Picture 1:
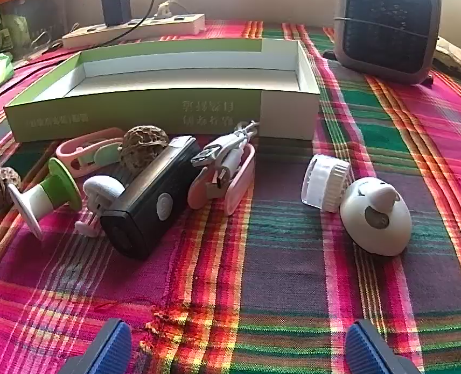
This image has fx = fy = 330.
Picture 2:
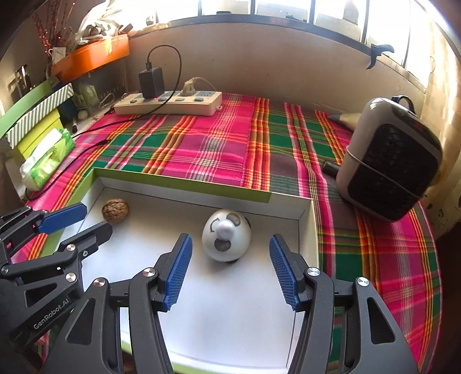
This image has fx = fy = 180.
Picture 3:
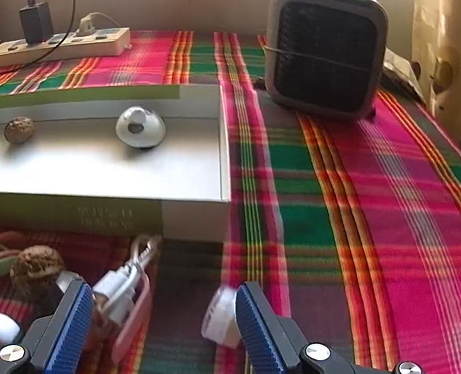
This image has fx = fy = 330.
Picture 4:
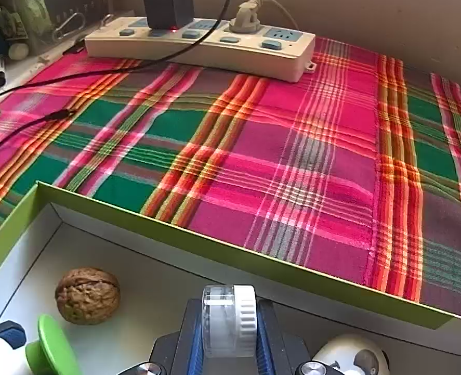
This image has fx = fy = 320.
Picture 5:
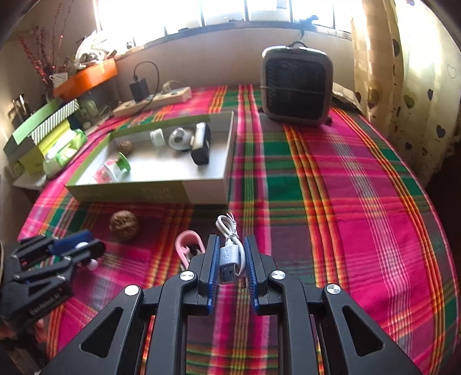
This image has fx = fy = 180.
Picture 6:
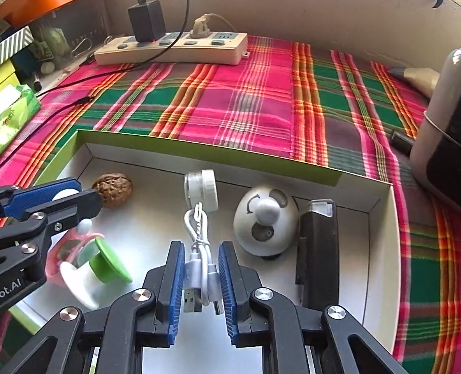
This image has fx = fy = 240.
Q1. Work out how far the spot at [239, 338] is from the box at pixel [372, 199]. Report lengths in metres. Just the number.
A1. 0.127

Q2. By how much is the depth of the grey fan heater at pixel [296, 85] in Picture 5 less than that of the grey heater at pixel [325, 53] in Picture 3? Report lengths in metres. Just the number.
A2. 0.052

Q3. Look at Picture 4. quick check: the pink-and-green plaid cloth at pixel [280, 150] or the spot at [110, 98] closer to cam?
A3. pink-and-green plaid cloth at pixel [280, 150]

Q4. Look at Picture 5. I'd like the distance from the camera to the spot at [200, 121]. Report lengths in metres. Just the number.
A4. 0.267

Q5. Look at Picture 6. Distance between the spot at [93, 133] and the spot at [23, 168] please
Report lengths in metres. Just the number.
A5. 0.126

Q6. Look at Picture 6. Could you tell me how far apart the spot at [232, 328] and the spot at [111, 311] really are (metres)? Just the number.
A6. 0.040

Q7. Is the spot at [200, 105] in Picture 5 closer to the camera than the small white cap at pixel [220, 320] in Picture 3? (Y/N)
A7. N

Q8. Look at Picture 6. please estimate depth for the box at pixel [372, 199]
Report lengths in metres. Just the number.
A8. 0.143

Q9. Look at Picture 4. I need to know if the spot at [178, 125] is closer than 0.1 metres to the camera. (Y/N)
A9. N

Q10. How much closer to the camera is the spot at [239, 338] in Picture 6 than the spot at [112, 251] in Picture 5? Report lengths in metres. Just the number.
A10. 0.086

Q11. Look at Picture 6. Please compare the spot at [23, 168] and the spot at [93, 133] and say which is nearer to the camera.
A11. spot at [93, 133]

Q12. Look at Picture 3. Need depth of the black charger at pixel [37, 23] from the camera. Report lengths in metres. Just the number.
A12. 0.414

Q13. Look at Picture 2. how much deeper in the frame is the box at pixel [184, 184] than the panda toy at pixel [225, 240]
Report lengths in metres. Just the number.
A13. 0.021

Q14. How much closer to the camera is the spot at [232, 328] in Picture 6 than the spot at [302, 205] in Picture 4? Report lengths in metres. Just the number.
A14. 0.108

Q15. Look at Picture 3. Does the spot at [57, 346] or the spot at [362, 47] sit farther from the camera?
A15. spot at [362, 47]

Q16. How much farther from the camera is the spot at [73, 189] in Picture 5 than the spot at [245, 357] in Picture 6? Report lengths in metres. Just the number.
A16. 0.081

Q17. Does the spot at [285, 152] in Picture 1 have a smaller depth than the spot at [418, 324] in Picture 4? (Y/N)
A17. N

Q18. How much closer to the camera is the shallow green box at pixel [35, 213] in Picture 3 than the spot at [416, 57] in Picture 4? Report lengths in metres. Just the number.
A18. 0.158

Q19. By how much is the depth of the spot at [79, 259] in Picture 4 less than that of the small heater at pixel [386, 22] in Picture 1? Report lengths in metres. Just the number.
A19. 0.147

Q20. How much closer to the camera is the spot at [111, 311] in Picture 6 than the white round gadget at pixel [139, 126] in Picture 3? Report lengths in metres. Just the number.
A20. 0.193

